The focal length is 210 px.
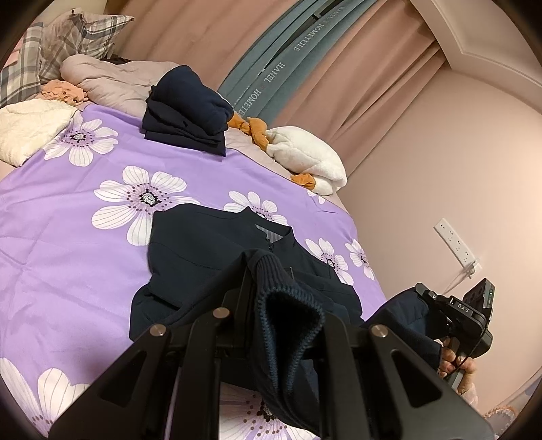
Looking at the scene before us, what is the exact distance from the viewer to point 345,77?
1.15 m

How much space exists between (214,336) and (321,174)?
951 millimetres

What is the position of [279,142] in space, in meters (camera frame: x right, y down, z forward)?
(0.035, -0.358, 0.904)

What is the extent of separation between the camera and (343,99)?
1.27 meters

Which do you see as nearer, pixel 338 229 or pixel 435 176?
pixel 338 229

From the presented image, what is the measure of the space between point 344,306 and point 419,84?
1921 mm

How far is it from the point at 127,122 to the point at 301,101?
3.711ft

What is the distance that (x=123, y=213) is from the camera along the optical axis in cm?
31.1

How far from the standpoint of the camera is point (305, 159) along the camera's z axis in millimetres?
910

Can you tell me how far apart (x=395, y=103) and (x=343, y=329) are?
6.243 feet

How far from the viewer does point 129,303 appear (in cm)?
22.0

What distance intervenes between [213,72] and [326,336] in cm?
142.8

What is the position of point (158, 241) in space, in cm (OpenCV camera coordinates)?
(-19.2, 3.4, 31.5)

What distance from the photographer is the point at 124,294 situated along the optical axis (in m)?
0.22

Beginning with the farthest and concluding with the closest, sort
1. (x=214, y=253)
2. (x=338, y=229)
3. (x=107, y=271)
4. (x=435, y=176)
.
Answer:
1. (x=435, y=176)
2. (x=338, y=229)
3. (x=214, y=253)
4. (x=107, y=271)

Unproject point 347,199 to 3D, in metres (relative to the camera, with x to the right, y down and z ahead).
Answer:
(0.633, -0.182, 1.666)

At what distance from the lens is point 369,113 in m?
1.34

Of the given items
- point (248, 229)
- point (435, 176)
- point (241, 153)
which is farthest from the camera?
point (435, 176)

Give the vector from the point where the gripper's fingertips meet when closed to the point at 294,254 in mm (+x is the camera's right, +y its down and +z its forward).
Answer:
(62, 53, 419)

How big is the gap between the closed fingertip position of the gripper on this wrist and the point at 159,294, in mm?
208

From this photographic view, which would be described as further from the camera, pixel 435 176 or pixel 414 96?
pixel 414 96

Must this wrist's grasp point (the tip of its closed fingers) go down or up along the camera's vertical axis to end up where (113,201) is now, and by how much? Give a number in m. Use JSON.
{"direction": "up", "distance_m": 0.071}

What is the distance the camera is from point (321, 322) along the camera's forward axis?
0.217 ft

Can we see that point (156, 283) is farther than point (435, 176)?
No

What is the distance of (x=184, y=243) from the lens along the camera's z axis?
0.35m

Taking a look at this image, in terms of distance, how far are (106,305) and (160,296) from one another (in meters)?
0.08

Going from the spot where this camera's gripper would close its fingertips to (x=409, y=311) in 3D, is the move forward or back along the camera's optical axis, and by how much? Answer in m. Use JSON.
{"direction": "forward", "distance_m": 0.075}
